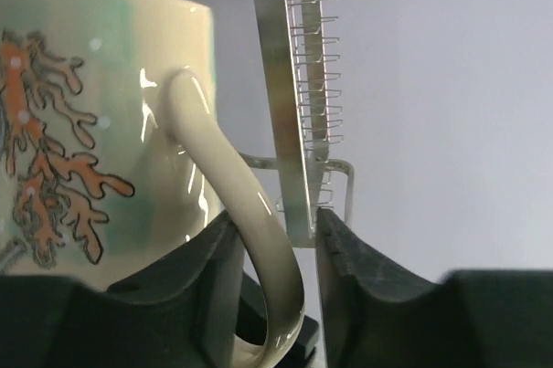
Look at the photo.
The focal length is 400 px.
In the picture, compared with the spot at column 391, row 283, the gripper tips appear higher.
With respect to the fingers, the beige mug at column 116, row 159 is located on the left.
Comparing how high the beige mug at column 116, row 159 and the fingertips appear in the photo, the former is higher.
